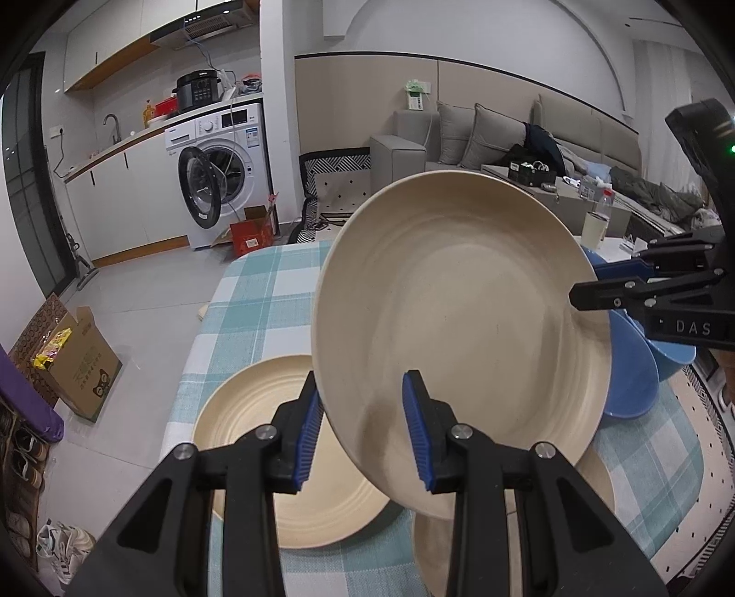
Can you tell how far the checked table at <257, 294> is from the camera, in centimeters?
approximately 43.3 cm
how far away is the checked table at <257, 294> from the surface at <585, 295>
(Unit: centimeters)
approximately 43.1 cm
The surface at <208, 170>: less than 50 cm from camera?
nope
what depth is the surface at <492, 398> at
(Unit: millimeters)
approximately 146 mm
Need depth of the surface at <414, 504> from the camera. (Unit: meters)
approximately 0.101 m
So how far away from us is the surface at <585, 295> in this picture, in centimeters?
approximately 13.9 cm
